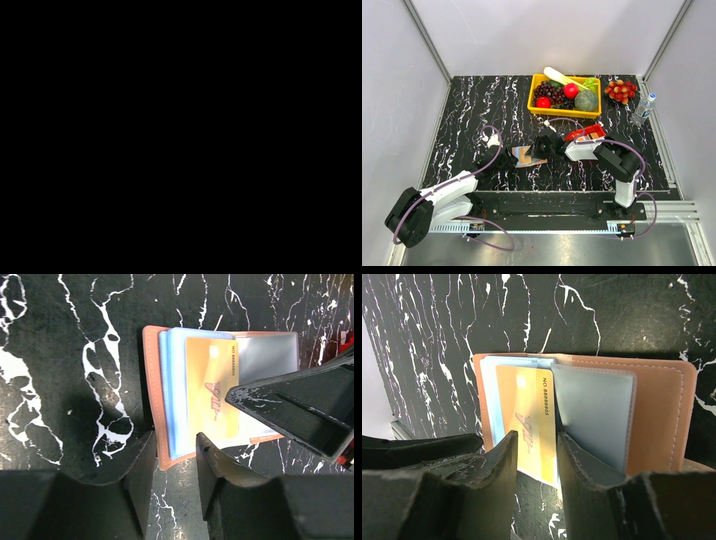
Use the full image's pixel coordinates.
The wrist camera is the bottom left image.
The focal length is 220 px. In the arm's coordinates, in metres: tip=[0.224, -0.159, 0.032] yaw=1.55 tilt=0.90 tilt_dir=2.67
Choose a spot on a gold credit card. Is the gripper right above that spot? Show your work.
Gold credit card: pixel (213, 401)
Where the gripper would land: (164, 432)
Error right in the picture ≈ 0.042 m
Error up in the picture ≈ 0.023 m
Picture right, in the arm's axes = (cos(yaw), sin(yaw)) = (cos(1.55), sin(1.55)) = (0.021, 1.000)
Picture up, in the arm's axes = (-sin(yaw), cos(yaw)) = (-1.000, 0.021)
Move = error right × picture right + error up × picture up = 0.042 × (0.021, 1.000) + 0.023 × (-1.000, 0.021) = (-0.022, 0.042) m
New position = tip + move = (0.224, -0.159) + (-0.022, 0.042) = (0.202, -0.117) m
Length of the move = √((-0.022)² + 0.042²) = 0.047 m
Lined up (within 0.02 m)? 0.047 ≥ 0.02, so no
